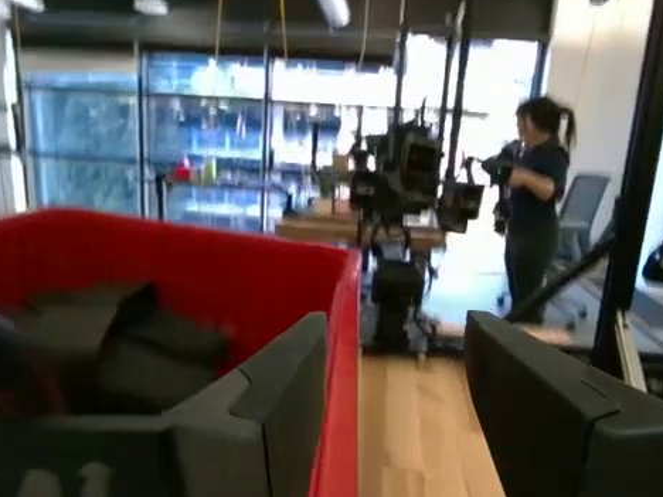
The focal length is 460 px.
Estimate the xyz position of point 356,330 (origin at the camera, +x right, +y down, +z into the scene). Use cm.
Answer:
(2.0, 6.5, 36.2)

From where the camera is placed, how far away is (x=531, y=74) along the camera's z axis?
418.0cm

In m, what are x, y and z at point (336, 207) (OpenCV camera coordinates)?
(0.032, -0.223, 2.519)

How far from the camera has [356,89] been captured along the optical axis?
467.2cm

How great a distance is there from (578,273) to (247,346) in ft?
1.754

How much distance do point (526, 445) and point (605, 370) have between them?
816 mm

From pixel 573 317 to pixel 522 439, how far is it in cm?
386.8

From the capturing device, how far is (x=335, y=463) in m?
0.200

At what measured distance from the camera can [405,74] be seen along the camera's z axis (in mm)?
4380

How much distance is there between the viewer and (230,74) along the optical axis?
4777mm

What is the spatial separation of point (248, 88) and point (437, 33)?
77.21 inches

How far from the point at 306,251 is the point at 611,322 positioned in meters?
0.518

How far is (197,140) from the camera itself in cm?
488.6

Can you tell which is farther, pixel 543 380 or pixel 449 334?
pixel 449 334

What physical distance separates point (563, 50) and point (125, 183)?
4.493 m

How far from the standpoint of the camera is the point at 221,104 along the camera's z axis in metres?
4.826

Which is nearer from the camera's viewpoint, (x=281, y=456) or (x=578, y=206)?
(x=281, y=456)

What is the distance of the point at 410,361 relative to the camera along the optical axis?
0.767m

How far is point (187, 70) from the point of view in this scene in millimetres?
4803

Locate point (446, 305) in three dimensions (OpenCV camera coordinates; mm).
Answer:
(860, 421, 3357)

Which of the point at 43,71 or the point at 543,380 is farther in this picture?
the point at 43,71

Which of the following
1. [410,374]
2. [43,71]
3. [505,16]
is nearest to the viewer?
[410,374]

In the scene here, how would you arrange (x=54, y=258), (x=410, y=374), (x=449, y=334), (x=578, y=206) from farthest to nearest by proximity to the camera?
(x=578, y=206) → (x=449, y=334) → (x=410, y=374) → (x=54, y=258)
